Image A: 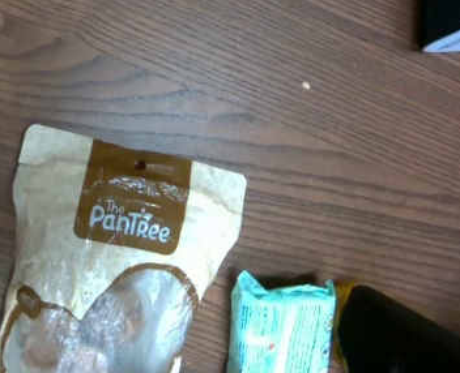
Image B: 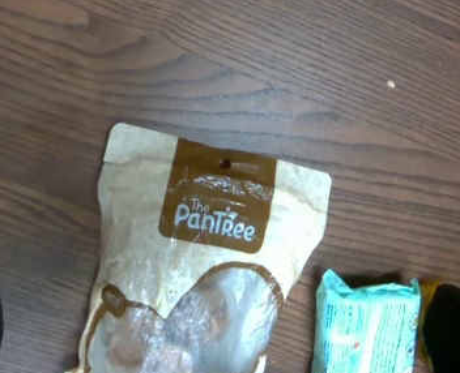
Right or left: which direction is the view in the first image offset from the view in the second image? right
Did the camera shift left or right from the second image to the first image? right
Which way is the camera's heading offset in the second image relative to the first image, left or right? left
